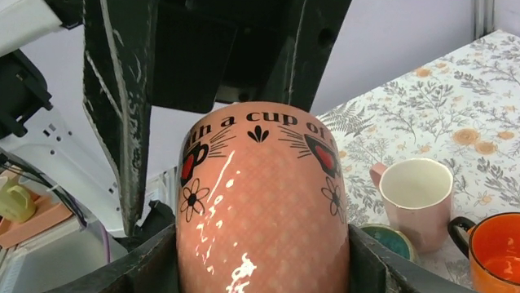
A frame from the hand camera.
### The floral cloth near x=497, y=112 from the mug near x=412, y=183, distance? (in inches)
11.0 in

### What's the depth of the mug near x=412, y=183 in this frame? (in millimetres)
448 mm

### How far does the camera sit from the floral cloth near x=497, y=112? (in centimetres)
59.2 cm

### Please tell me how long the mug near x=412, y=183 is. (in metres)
0.122 m

